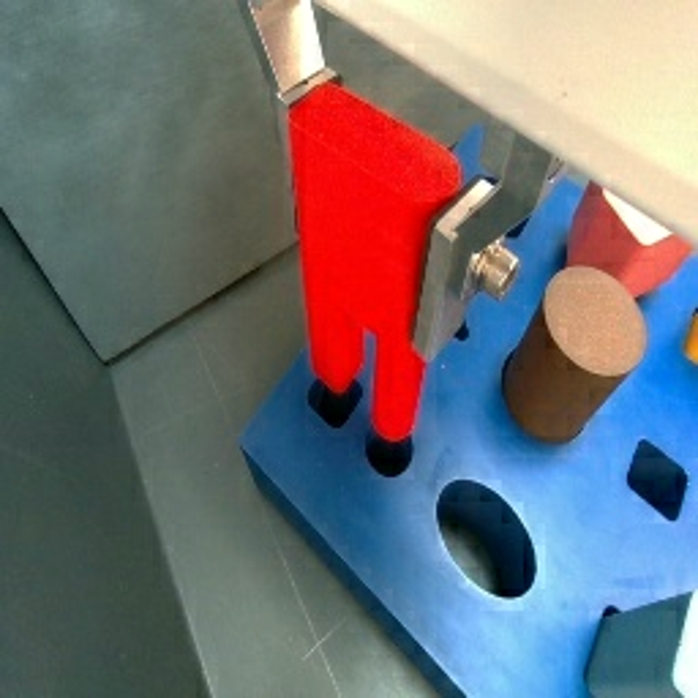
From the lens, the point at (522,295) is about 23.6 cm away.
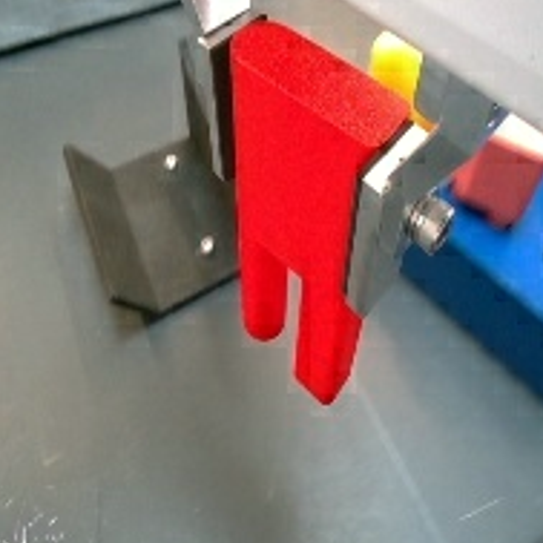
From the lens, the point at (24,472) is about 26.4 cm away.
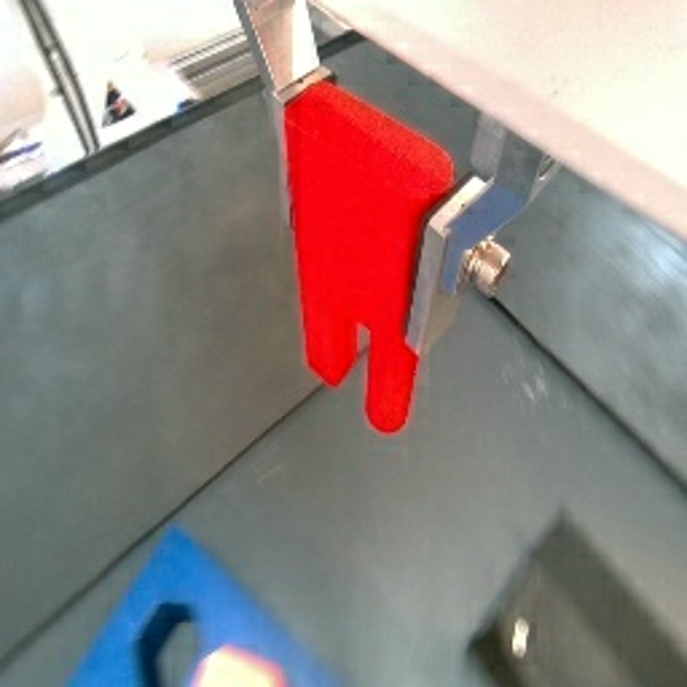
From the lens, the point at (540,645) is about 31.2 cm away.
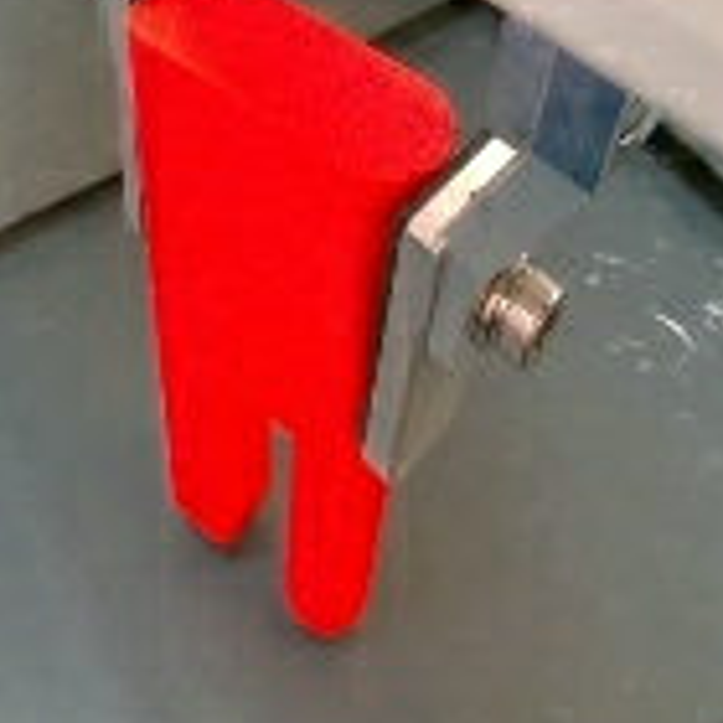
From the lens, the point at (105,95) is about 26.3 cm away.
